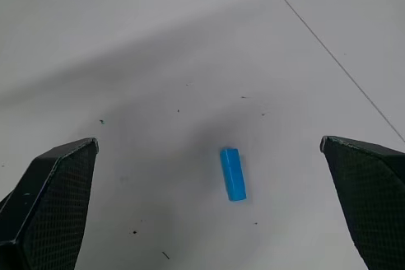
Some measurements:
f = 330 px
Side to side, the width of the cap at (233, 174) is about 0.5in.
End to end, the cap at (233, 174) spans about 1.2in.
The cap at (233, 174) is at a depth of 7.4in.
